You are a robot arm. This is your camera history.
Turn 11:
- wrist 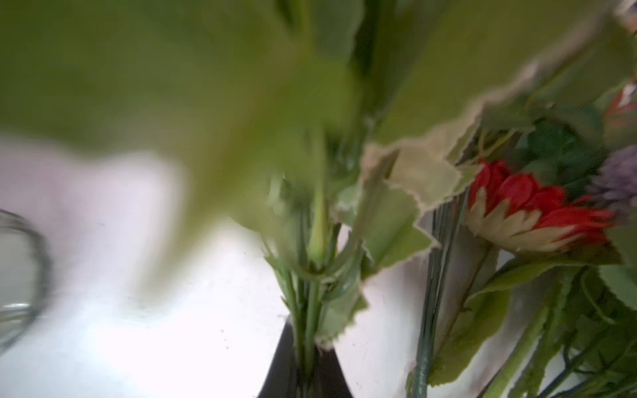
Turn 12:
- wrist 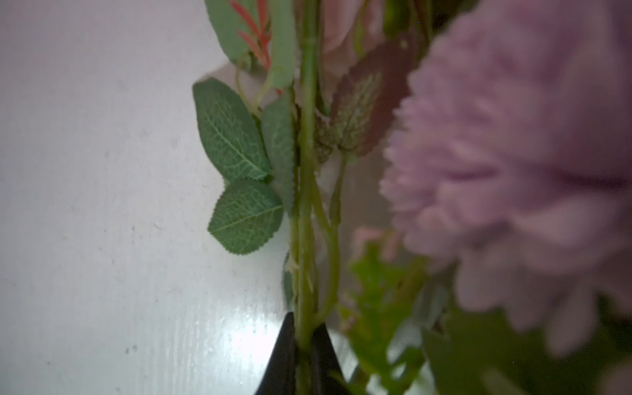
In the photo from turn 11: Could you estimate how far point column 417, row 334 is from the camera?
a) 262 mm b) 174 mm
b)
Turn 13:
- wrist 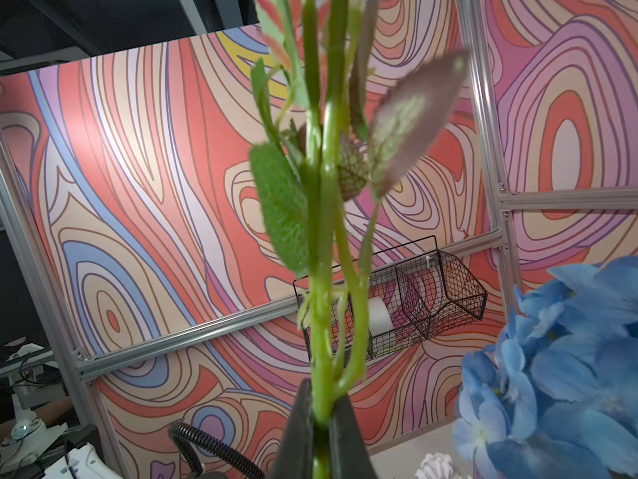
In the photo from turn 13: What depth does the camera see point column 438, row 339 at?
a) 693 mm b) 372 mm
a)
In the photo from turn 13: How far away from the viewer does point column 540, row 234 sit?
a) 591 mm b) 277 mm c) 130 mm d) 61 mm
a)
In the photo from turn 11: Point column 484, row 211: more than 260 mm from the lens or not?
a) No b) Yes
a)
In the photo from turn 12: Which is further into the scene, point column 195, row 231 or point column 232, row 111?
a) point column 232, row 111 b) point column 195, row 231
b)
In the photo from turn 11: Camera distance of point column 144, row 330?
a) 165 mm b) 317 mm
a)
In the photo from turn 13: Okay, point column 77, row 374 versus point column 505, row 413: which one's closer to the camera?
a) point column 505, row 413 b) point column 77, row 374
a)
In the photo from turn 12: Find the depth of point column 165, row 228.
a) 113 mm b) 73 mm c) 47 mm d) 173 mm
a)
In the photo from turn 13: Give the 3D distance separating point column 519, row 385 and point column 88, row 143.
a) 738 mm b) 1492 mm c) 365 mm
a)
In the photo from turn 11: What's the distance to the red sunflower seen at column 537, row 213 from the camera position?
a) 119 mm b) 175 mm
a)
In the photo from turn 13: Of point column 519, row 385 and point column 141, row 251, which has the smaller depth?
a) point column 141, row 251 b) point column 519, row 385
b)
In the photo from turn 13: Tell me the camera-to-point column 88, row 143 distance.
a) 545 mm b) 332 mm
a)
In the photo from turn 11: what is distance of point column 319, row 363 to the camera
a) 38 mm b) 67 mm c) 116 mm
b)
